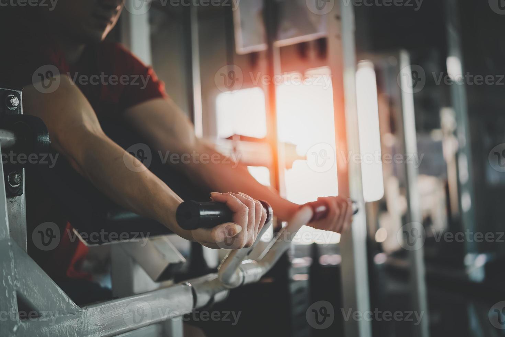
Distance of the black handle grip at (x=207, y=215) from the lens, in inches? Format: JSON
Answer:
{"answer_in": 26.8}
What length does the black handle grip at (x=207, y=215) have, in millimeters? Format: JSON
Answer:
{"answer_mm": 124}
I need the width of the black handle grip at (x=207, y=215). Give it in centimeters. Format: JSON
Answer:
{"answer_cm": 3.4}
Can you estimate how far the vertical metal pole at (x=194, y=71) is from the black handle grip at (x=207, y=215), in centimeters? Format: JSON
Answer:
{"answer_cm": 104.8}
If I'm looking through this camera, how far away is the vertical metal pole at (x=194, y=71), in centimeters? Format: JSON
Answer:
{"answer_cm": 165.4}
